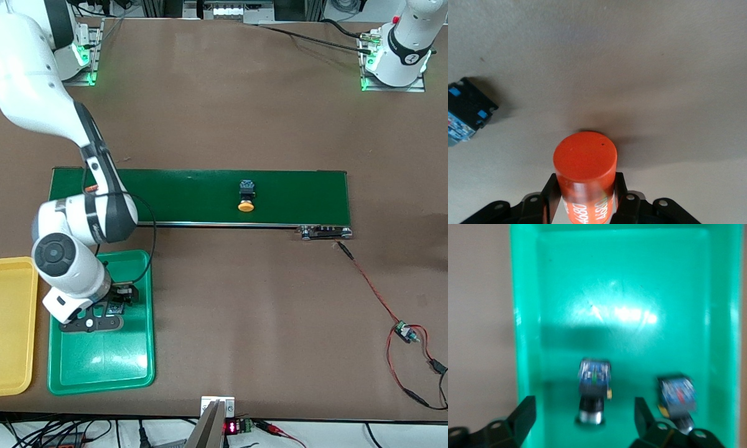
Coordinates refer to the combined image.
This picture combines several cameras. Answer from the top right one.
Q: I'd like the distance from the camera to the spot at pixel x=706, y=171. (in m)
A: 0.160 m
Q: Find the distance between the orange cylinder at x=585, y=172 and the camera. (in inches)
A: 4.6 in
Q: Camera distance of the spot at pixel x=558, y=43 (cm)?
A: 10.7 cm
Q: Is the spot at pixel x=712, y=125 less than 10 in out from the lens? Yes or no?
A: Yes
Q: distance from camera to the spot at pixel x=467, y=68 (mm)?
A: 125 mm
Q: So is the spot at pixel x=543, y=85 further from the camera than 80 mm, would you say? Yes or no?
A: Yes
